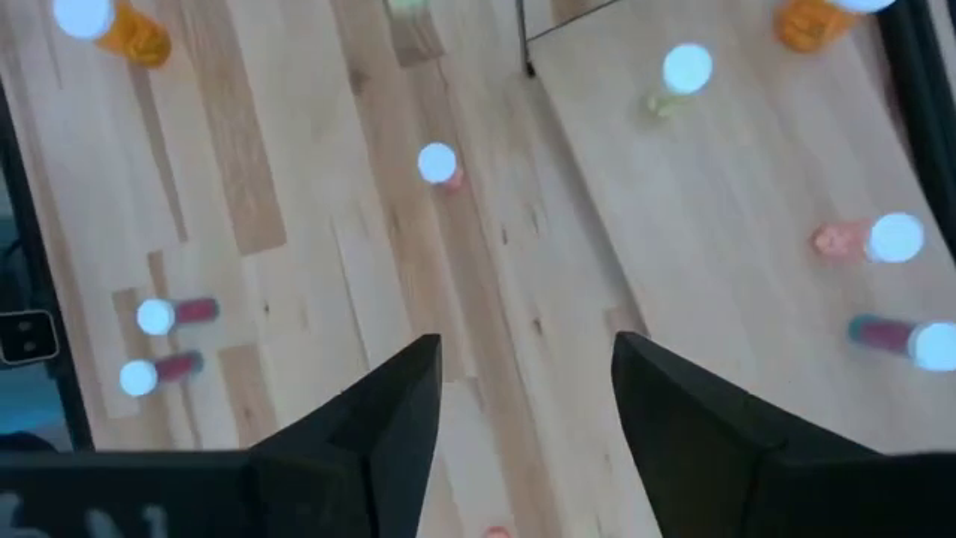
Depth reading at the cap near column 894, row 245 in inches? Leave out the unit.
10.3
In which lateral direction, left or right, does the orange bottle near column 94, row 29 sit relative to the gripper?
left
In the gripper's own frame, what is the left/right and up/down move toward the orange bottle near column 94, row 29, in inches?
left: 11.9; up: 3.9
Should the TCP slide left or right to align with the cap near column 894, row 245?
right
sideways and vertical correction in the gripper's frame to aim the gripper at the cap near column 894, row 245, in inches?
right: 8.4; down: 0.9
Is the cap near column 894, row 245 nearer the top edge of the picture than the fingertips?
yes
